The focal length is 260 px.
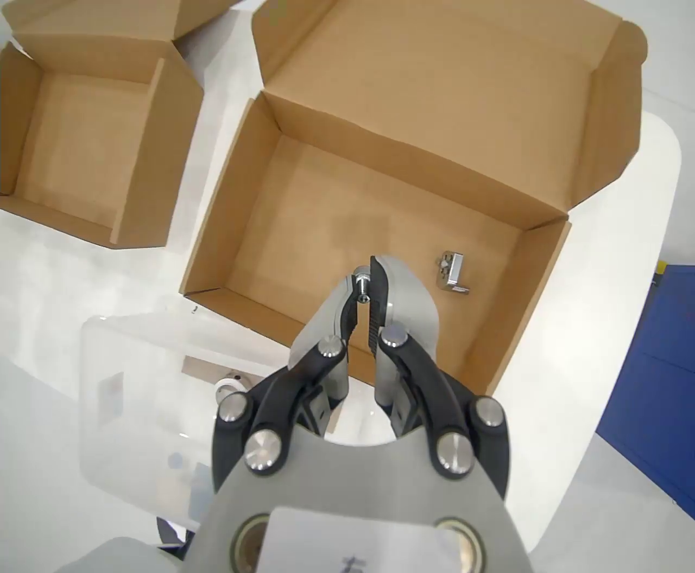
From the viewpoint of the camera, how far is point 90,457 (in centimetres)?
25.2

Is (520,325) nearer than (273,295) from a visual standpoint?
Yes

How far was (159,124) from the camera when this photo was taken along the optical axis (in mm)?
266

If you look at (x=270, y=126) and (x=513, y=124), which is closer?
(x=513, y=124)

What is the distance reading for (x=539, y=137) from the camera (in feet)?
0.785

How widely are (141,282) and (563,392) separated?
21.65 inches

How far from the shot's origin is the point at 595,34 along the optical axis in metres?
0.262

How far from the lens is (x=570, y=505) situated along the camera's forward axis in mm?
930

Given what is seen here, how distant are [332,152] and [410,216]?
0.384ft

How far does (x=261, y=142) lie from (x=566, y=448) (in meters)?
0.499

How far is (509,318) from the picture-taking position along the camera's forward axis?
247 millimetres

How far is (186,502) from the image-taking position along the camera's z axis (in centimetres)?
26.1

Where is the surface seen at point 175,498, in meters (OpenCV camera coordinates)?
(-0.203, 0.249, 0.260)

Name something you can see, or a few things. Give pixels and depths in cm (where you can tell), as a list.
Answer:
- small metal bracket [452,273]: 27.4 cm
- blue cabinet [656,379]
- clear plastic tray [130,379]
- small silver bolt [360,282]: 12.5 cm

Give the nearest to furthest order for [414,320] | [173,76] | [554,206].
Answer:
1. [414,320]
2. [554,206]
3. [173,76]

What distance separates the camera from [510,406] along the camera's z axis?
0.300 m

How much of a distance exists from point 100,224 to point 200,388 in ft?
0.866

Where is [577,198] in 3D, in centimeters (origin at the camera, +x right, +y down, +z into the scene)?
(18.6, -6.4, 21.6)
